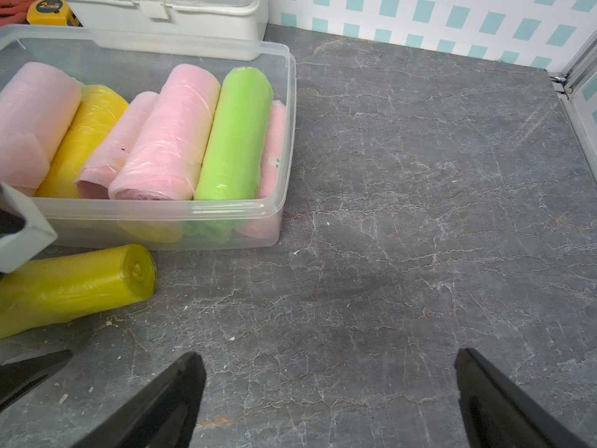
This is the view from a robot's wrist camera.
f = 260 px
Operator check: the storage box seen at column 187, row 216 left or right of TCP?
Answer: The storage box seen at column 187, row 216? left.
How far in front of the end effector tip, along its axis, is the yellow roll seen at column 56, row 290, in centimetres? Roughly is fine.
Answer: The yellow roll seen at column 56, row 290 is 10 centimetres ahead.
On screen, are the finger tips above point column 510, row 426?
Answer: Yes.
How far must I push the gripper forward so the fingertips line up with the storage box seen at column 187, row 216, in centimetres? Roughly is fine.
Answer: About 11 centimetres, forward only.
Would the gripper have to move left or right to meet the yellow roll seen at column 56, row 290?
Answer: My answer: left.
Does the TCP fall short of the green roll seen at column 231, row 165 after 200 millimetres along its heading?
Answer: no
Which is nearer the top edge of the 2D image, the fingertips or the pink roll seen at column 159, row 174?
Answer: The pink roll seen at column 159, row 174 is closer to the top edge than the fingertips.
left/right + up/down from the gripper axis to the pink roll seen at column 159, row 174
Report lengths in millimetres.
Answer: Aligning the claw with the pink roll seen at column 159, row 174 in the tool frame takes 130 millimetres to the left and 31 millimetres up.
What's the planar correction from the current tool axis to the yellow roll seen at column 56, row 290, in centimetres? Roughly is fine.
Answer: The alignment correction needed for the yellow roll seen at column 56, row 290 in the gripper frame is 22 centimetres to the left and 5 centimetres down.
